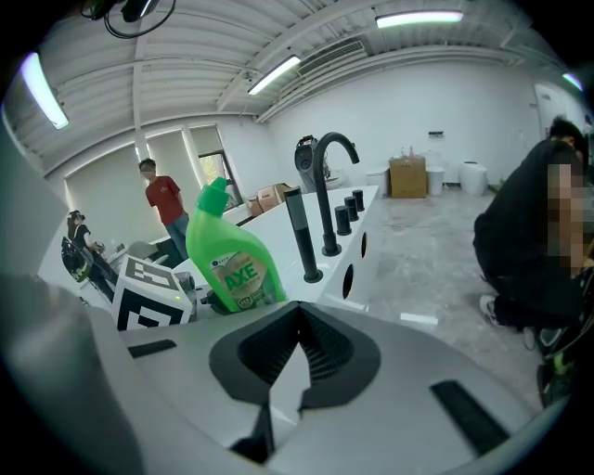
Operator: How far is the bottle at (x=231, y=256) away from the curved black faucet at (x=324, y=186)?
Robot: Around 23.0 cm, point to point.
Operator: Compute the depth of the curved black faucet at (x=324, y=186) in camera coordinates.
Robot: Maybe 28.5 cm.
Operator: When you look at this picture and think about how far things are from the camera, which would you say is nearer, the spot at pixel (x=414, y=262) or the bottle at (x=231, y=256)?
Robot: The bottle at (x=231, y=256) is closer.
